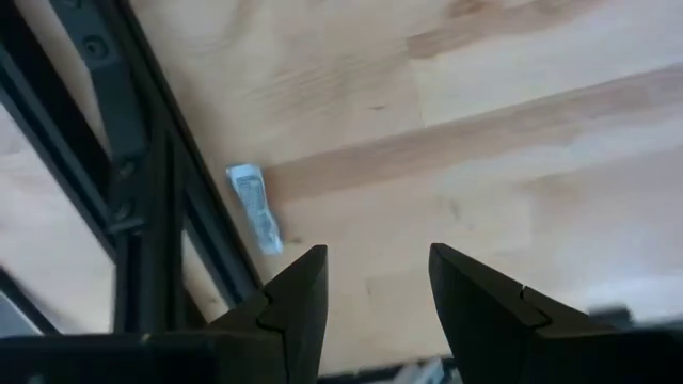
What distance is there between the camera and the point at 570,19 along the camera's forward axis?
163mm

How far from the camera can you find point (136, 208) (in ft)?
0.472

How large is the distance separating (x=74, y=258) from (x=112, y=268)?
29mm

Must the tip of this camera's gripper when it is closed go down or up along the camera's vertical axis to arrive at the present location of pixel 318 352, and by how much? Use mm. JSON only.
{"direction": "down", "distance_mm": 22}

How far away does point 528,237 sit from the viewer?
218 mm

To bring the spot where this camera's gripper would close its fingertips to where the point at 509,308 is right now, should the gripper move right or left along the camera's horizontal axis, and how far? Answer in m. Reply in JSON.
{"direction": "right", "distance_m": 0.021}

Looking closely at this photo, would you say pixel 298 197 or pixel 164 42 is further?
pixel 298 197

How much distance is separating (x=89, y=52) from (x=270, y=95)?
3.16 inches

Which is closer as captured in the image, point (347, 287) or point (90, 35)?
point (90, 35)

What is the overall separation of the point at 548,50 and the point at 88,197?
0.818ft

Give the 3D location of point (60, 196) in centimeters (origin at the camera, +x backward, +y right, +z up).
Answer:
(-20.9, -17.4, -0.1)

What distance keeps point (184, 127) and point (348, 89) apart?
0.090 metres

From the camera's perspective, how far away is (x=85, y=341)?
0.115ft

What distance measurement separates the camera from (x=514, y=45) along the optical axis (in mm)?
168

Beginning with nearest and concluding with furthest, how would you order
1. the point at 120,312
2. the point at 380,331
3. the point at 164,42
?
the point at 120,312
the point at 164,42
the point at 380,331

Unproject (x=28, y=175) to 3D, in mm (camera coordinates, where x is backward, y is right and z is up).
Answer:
(-203, -188, 12)

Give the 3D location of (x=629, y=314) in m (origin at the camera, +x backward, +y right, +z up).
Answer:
(-0.243, 0.202, -0.084)

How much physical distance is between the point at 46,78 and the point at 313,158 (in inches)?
5.38

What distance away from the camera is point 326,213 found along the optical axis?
0.213 meters

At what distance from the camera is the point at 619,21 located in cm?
16.3

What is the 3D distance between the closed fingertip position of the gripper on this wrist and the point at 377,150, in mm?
96

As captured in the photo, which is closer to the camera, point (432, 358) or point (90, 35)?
point (90, 35)

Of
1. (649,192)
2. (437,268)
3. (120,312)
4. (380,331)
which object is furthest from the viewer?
(380,331)

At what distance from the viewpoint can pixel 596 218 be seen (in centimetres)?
21.0

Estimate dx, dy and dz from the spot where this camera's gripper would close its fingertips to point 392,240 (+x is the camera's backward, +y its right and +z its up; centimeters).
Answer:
(-11.1, 2.0, -1.0)

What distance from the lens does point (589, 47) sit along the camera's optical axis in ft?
0.552

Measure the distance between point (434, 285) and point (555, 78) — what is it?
14.0 centimetres
